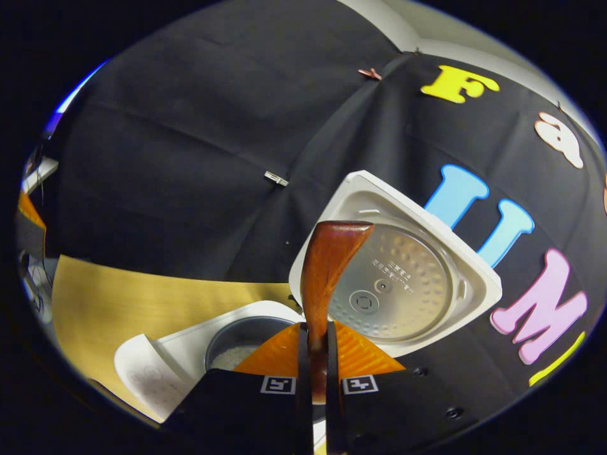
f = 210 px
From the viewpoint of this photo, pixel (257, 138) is 30.3 inches away.
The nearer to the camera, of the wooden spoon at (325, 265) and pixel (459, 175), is the wooden spoon at (325, 265).
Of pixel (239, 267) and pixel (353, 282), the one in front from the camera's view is pixel (353, 282).
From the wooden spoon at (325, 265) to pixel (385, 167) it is 22.1 inches.
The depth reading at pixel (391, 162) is 21.5 inches.
